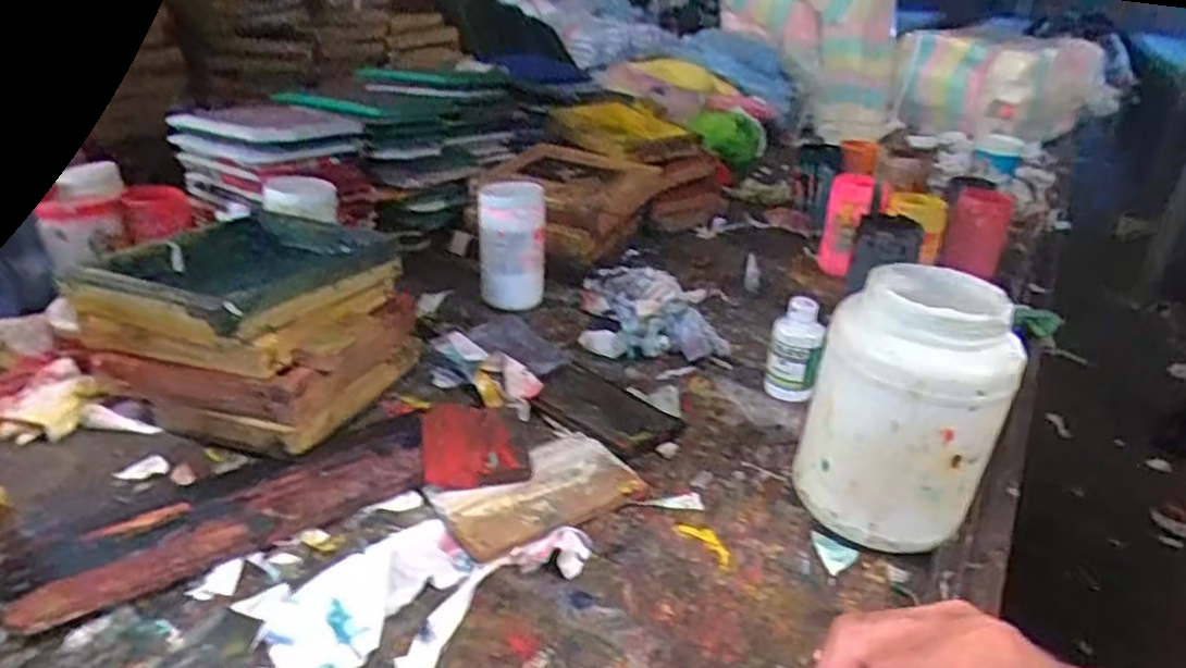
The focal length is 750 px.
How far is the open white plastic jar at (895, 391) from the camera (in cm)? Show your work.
Endpoints: (947, 267), (874, 550)
Real size: about 27.3 cm
Size in pixels = sqrt((947 - 874)^2 + (550 - 267)^2) = 292 px
Distance from the camera = focal length * real size / size in pixels = 750 * 27.3 / 292 = 70.1 cm
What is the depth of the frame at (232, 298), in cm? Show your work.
Endpoints: (64, 272), (380, 307)
Real size: about 36.1 cm
Size in pixels = sqrt((380 - 64)^2 + (307 - 272)^2) = 318 px
Distance from the camera = focal length * real size / size in pixels = 750 * 36.1 / 318 = 85.1 cm
